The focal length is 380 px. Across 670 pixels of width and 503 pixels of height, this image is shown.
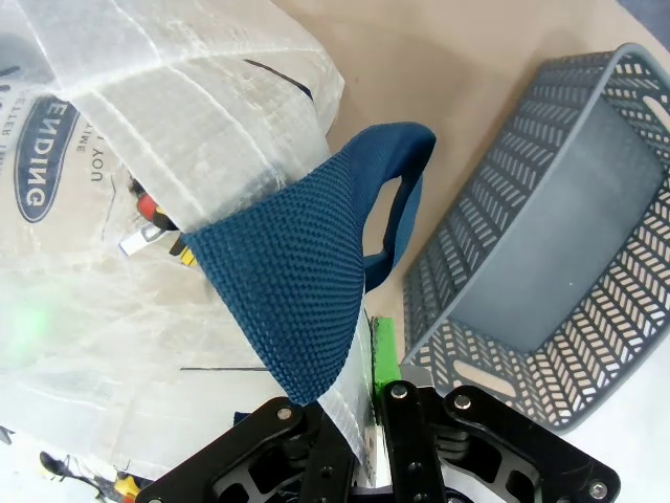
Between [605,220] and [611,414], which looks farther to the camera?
[611,414]

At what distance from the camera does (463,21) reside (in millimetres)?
275

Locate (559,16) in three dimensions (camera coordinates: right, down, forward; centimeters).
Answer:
(21.1, -22.9, 25.9)

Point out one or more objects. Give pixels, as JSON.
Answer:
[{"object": "broad navy strap", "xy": [294, 271]}]

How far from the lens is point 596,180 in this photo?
12.18 inches

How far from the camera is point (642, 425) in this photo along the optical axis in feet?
1.40

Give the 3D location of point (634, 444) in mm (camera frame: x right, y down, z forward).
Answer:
(512, 318, 441)

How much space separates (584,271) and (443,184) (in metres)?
0.19

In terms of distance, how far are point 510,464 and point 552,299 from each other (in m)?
0.35

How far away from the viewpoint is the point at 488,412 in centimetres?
8.7

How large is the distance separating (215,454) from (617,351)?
360 mm

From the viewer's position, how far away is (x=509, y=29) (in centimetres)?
27.3

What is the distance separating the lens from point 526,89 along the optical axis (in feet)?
0.95

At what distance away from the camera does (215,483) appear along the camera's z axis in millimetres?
74

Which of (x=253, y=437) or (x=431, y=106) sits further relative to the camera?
(x=431, y=106)

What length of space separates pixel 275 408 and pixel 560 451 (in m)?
0.07

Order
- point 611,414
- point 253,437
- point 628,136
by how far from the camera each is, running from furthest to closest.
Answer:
point 611,414 > point 628,136 > point 253,437

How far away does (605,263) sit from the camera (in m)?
0.34
